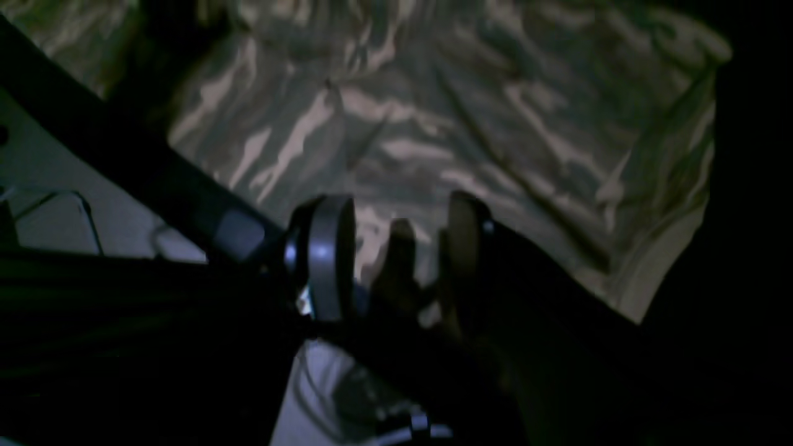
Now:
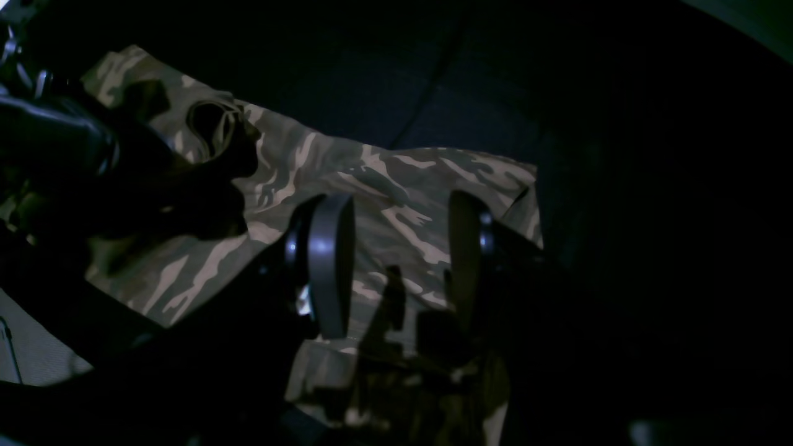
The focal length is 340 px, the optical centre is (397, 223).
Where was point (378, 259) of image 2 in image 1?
[499, 148]
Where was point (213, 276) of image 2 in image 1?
[299, 154]
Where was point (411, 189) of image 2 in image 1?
[550, 59]
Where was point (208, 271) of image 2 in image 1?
[293, 147]
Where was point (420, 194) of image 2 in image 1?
[565, 65]
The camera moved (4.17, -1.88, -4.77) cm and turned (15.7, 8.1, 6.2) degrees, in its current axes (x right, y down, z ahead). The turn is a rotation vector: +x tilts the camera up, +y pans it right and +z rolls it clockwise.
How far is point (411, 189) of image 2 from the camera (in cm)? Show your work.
In image 1: (550, 59)
Lens distortion: small
With the camera's turn undone = (550, 59) rotated by (-15.7, -8.1, -6.2) degrees = (473, 157)
Parallax in x = 473 - 411 = 62 px
Pixels from centre = 473 - 397 = 76 px
Depth = (focal length · move right - pixels from centre · move ahead) / parallax = (340 · 4.17 - 76 · (-4.77)) / 62 = (1417.8 - (-362.52)) / 62 = 1780.32 / 62 = 28.7 cm
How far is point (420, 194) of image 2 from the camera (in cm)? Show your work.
In image 1: (565, 65)
Lens distortion: small
With the camera's turn undone = (565, 65) rotated by (-15.7, -8.1, -6.2) degrees = (487, 161)
Parallax in x = 487 - 420 = 67 px
Pixels from centre = 487 - 397 = 90 px
Depth = (focal length · move right - pixels from centre · move ahead) / parallax = (340 · 4.17 - 90 · (-4.77)) / 67 = (1417.8 - (-429.3)) / 67 = 1847.1 / 67 = 27.6 cm
